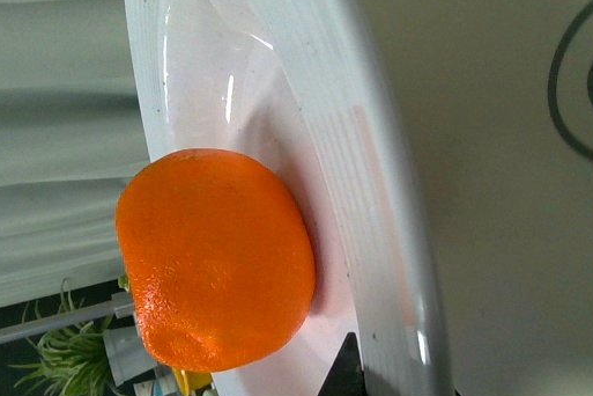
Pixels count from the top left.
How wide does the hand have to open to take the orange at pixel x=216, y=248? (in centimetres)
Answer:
Measured across, the orange at pixel x=216, y=248 comes to 5.5cm.
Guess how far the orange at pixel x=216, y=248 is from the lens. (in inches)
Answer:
The orange at pixel x=216, y=248 has a depth from the camera of 5.3in.
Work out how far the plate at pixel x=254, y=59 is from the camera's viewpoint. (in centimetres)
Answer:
From the viewpoint of this photo, the plate at pixel x=254, y=59 is 14.7cm away.
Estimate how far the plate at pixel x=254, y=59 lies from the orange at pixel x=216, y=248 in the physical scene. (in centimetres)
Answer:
distance from the orange at pixel x=216, y=248 to the plate at pixel x=254, y=59 is roughly 6.2cm
